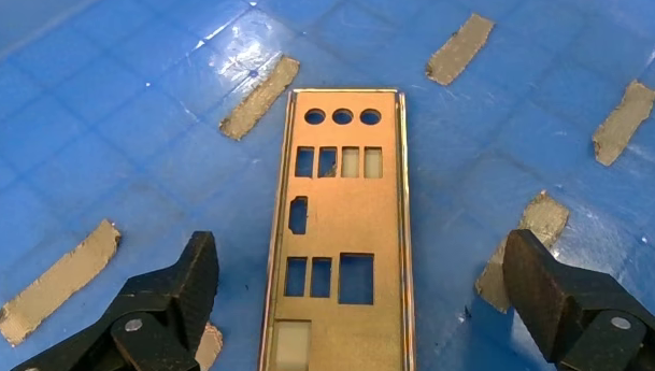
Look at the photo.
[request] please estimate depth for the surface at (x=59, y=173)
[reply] The surface at (x=59, y=173) sits about 17.8 cm away.
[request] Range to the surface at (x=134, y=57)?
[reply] The depth is 21.0 cm.
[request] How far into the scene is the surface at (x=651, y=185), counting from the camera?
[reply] I'd estimate 16.8 cm.
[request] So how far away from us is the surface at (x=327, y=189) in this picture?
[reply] I'd estimate 16.8 cm.
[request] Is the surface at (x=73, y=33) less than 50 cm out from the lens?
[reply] yes
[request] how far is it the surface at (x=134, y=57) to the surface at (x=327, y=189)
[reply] About 11.1 cm, straight-line.
